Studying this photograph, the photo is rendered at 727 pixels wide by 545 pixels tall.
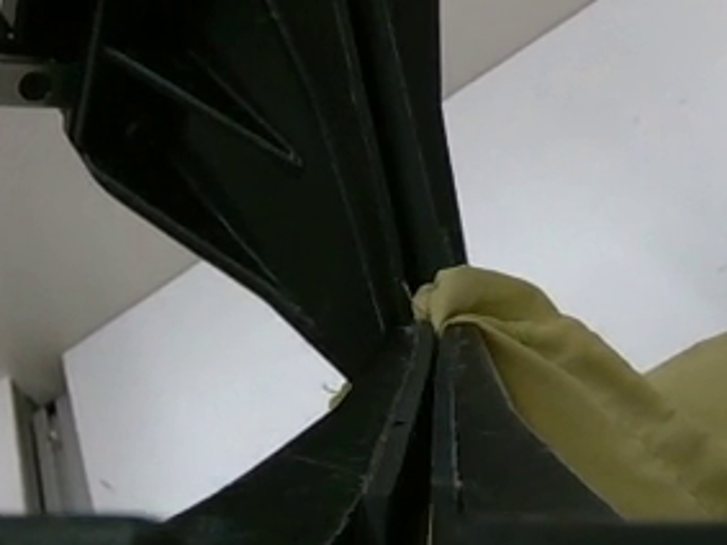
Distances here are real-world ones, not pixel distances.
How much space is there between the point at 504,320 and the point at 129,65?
8.2 cm

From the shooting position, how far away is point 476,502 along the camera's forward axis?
0.08m

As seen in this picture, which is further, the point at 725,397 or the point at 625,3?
the point at 625,3

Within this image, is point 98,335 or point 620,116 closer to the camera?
point 620,116

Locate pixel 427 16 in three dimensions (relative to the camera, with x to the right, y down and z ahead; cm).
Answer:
(1.1, -4.4, 17.2)

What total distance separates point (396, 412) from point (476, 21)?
0.68 metres

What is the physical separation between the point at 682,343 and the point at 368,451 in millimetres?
436

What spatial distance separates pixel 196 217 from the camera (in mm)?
182

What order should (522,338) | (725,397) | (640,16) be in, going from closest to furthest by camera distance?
(522,338) < (725,397) < (640,16)

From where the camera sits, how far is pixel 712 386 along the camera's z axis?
0.42 m

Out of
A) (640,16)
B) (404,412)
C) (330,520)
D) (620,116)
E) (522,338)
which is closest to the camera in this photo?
(330,520)

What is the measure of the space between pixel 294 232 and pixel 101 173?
42 mm

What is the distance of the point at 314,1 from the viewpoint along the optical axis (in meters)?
0.16

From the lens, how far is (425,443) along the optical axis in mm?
103

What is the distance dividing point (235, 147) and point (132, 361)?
1.837 feet

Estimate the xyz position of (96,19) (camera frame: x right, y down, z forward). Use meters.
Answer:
(-0.047, -0.045, 0.182)

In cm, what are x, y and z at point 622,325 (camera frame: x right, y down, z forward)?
(13.9, 2.8, 52.8)

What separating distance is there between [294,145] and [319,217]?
13 millimetres

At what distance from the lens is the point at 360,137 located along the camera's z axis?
15.7 cm

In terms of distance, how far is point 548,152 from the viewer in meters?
0.66

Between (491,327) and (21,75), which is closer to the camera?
(491,327)

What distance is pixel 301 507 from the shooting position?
0.272 feet

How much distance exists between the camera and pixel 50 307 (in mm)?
737
